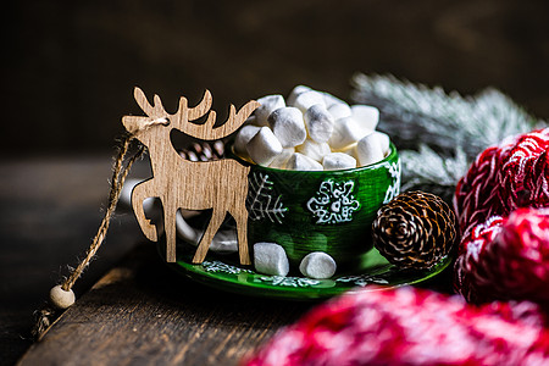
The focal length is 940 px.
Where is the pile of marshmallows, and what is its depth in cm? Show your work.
Location: (311, 133)
Edge pixels: (239, 131), (388, 137)
Size in pixels = √((388 - 239)² + (137 - 131)²) = 149 px
True size ≈ 7.7 cm
Distance = focal length × true size / size in pixels = 940 × 7.7 / 149 = 48.6 cm
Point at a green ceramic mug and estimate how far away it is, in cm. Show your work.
Location: (320, 208)
Edge pixels: (248, 218), (398, 193)
Size in pixels = √((398 - 248)² + (218 - 193)²) = 152 px
True size ≈ 7.8 cm
Distance = focal length × true size / size in pixels = 940 × 7.8 / 152 = 48.2 cm
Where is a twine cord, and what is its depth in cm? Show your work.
Location: (100, 237)
Edge pixels: (39, 339), (134, 137)
Size in pixels = √((134 - 39)² + (339 - 137)²) = 223 px
True size ≈ 11.2 cm
Distance = focal length × true size / size in pixels = 940 × 11.2 / 223 = 47.2 cm
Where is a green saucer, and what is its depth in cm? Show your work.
Location: (301, 286)
Edge pixels: (175, 269), (450, 261)
Size in pixels = √((450 - 175)² + (269 - 261)²) = 275 px
True size ≈ 13.9 cm
Distance = focal length × true size / size in pixels = 940 × 13.9 / 275 = 47.5 cm
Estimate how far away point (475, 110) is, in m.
0.601
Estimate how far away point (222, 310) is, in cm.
47.1
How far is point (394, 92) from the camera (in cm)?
61.4
